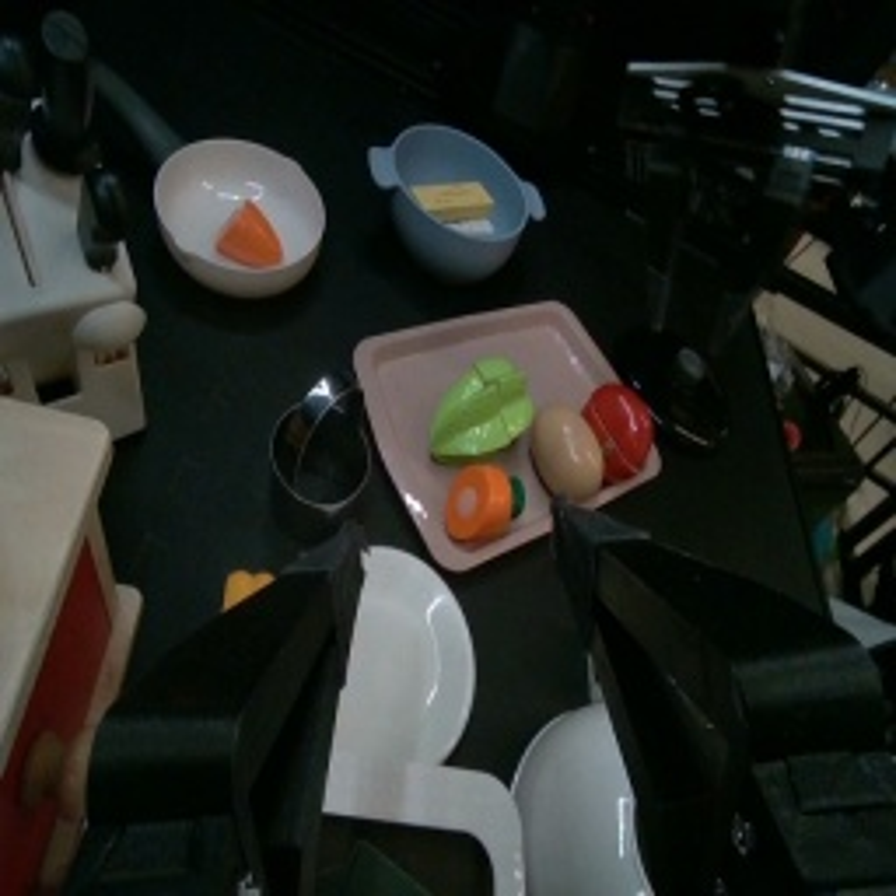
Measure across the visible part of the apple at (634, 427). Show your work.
True size ≈ 4.6 cm
Opposite edges: (600, 438), (654, 422)
Size in pixels = √((654 - 600)² + (438 - 422)²) = 56 px
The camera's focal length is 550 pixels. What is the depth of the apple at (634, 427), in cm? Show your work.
Distance from the camera = focal length · true size / size in pixels = 550 · 4.6 / 56 = 45.2 cm
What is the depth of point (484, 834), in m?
0.249
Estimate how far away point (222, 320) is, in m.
0.411
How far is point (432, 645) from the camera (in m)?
0.329
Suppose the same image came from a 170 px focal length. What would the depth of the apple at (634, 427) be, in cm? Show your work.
Distance from the camera = focal length · true size / size in pixels = 170 · 4.6 / 56 = 14.0 cm
